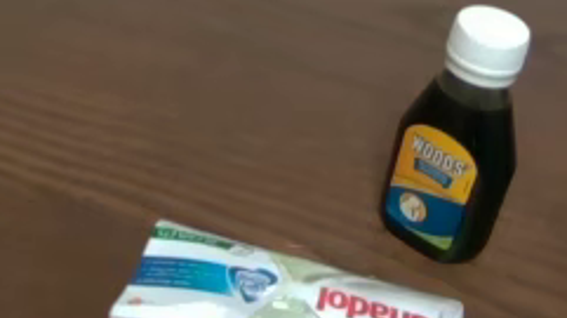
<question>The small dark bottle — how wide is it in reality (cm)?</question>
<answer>4.6 cm</answer>
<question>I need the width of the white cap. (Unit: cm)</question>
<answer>3.0 cm</answer>
